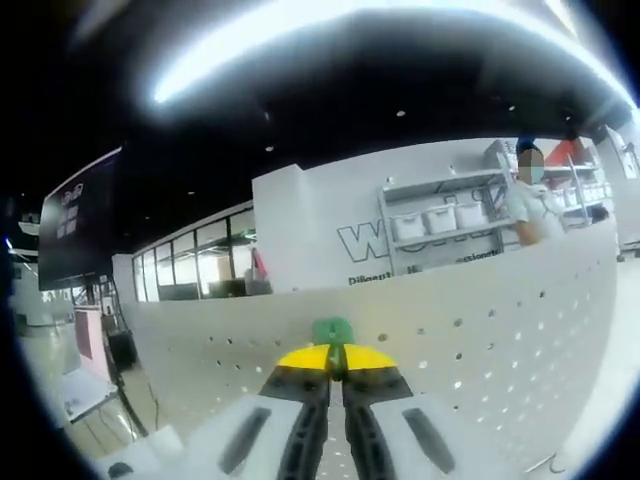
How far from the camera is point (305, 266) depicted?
2.622 m

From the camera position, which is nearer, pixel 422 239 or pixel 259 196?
pixel 422 239

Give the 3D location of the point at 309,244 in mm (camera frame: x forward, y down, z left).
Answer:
(2686, -12, 305)

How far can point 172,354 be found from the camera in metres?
0.181

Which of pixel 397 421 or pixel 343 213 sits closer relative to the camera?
pixel 397 421

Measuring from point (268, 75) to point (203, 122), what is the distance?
894 mm

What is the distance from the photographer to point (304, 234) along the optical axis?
8.717 ft

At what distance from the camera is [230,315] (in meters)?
0.157

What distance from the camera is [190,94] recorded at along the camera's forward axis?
124.6 centimetres

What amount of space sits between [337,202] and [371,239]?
674 millimetres

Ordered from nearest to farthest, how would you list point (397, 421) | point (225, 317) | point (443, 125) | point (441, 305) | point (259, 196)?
point (397, 421), point (441, 305), point (225, 317), point (443, 125), point (259, 196)

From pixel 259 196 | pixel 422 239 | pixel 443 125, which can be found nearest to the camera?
pixel 422 239

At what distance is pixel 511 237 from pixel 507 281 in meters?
2.990

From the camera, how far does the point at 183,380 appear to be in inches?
6.94

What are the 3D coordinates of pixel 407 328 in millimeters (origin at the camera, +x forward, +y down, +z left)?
(124, 54, -48)

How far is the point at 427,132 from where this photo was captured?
2360mm

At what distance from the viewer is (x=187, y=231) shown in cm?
414.7

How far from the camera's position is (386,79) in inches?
60.59

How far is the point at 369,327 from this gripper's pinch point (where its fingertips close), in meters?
0.013

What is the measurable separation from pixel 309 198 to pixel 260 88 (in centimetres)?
165.7

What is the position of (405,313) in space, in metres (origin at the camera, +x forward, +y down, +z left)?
(0.125, 0.043, -0.046)

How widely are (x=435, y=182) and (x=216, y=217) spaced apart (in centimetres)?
401.5

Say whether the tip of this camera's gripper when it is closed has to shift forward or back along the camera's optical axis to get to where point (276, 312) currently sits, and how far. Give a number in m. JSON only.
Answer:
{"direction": "forward", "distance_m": 0.019}

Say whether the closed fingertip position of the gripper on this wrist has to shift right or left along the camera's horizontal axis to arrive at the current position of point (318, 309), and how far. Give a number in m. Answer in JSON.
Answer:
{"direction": "left", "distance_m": 0.021}

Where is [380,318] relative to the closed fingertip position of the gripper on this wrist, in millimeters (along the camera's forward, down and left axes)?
(1, -8, -19)

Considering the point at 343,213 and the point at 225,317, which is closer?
the point at 225,317

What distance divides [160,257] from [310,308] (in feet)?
20.839
